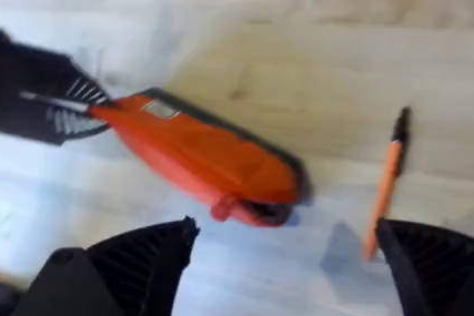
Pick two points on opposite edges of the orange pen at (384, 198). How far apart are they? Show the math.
Physical size ≈ 14.7 cm
Opposite edges: (369, 259), (408, 107)
Apparent size = sqrt((408 - 369)^2 + (259 - 107)^2) = 157 px
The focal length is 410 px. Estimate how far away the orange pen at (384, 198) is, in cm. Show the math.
Distance = focal length * physical size / apparent size = 410 * 14.7 / 157 = 38.4 cm
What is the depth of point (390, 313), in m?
0.376
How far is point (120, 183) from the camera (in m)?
0.494
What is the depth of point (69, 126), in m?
0.385
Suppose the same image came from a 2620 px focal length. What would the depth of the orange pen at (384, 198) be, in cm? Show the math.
Distance = focal length * physical size / apparent size = 2620 * 14.7 / 157 = 245.3 cm
